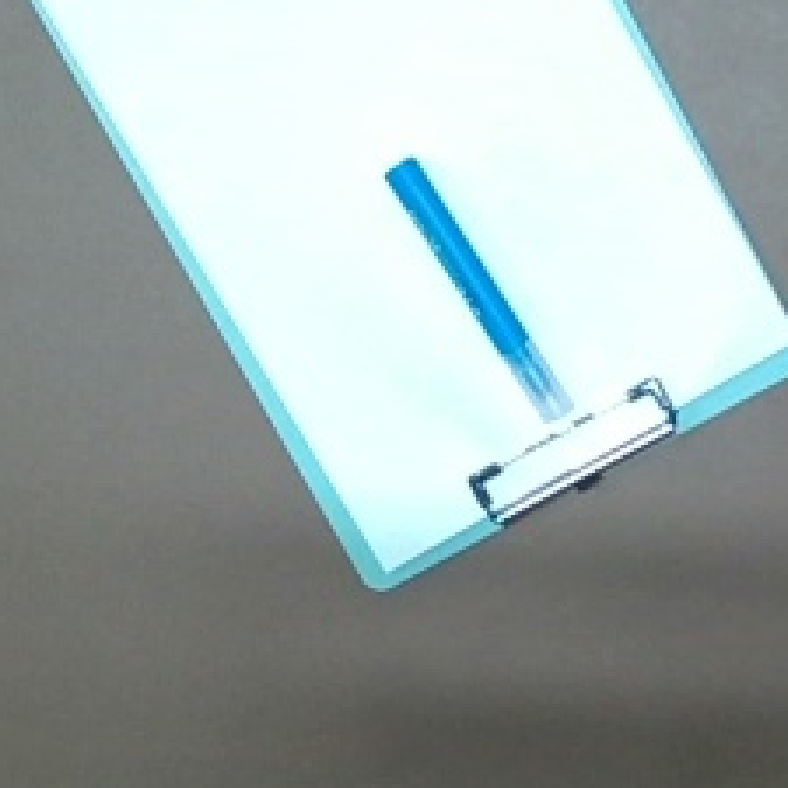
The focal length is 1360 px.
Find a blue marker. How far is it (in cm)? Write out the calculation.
Pixel: (411, 180)
Edge pixels: (400, 166), (559, 414)
Size in the image = sqrt((559 - 400)^2 + (414 - 166)^2) = 295 px
Real size ≈ 12.5 cm
Distance from the camera = focal length * real size / size in the image = 1360 * 12.5 / 295 = 57.6 cm
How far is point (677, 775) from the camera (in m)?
0.623
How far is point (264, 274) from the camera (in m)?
0.594
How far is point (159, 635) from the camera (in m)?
0.622
